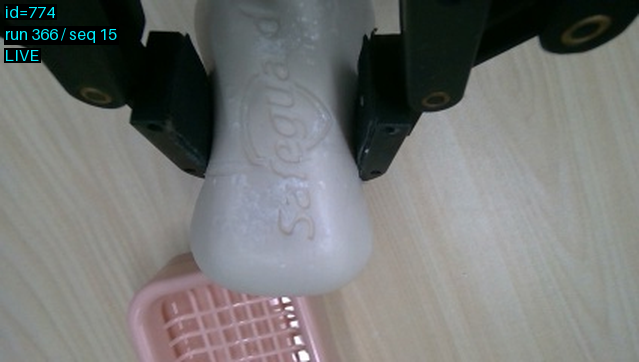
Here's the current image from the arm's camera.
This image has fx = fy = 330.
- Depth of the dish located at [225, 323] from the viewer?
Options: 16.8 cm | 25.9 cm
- 16.8 cm
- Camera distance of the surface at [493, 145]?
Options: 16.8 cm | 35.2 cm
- 16.8 cm
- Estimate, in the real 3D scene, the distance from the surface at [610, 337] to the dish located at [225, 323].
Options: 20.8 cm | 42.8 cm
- 20.8 cm
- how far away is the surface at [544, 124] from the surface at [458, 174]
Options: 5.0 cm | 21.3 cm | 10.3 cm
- 5.0 cm
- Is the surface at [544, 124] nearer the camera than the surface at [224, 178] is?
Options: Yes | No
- No
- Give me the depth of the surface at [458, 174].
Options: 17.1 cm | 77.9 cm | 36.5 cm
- 17.1 cm
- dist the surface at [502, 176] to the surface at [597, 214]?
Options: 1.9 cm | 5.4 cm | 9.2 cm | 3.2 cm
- 5.4 cm
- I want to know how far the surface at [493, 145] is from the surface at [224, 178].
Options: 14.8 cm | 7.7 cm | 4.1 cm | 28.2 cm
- 14.8 cm
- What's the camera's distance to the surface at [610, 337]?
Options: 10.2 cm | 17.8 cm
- 17.8 cm
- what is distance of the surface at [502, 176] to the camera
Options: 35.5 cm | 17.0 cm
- 17.0 cm
